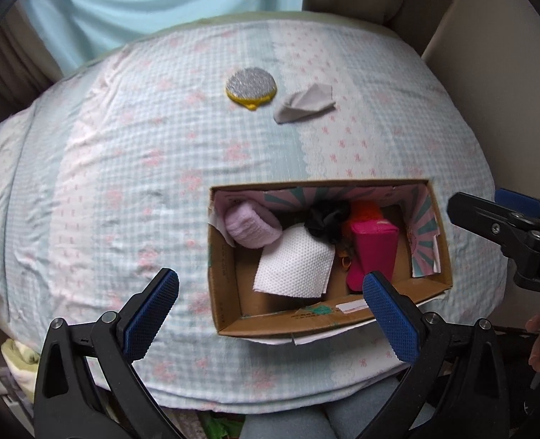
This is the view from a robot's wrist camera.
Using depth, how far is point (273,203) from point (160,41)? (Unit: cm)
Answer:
My estimate is 63.7 cm.
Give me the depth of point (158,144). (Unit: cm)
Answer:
Its depth is about 36.4 cm.
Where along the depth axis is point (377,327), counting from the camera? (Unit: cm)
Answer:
That's 29.2 cm.
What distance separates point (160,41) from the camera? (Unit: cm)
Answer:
It's 43.9 cm away.
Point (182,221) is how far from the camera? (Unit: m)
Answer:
Maybe 0.334 m.
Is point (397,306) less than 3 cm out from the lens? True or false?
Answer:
False
